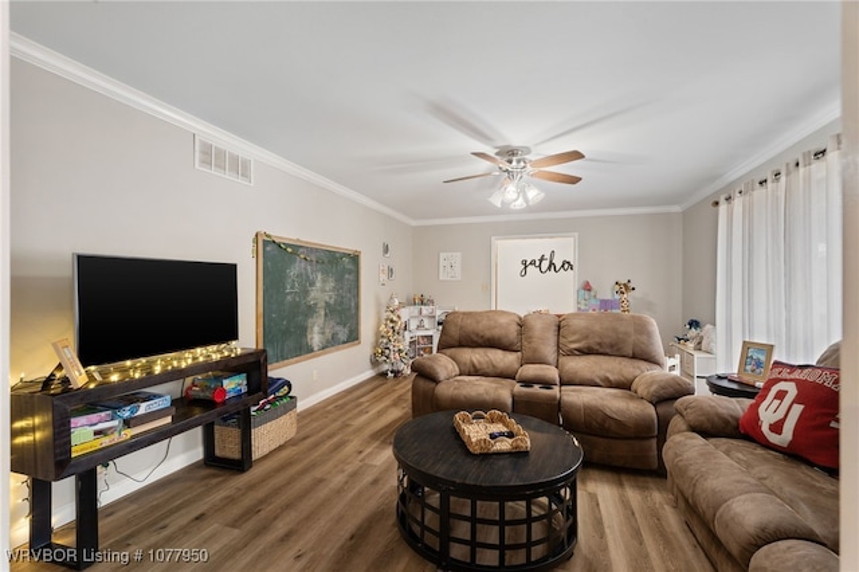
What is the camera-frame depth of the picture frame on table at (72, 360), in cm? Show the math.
Edge pixels: (57, 340), (82, 387)
Physical span parallel to the image plane ≈ 24.8 cm
Apparent span = √((82 − 57)² + (387 − 340)²) = 53 px
Focal length ≈ 380 px
Depth = focal length × physical span ÷ apparent span = 380 × 24.8 ÷ 53 = 177.8 cm
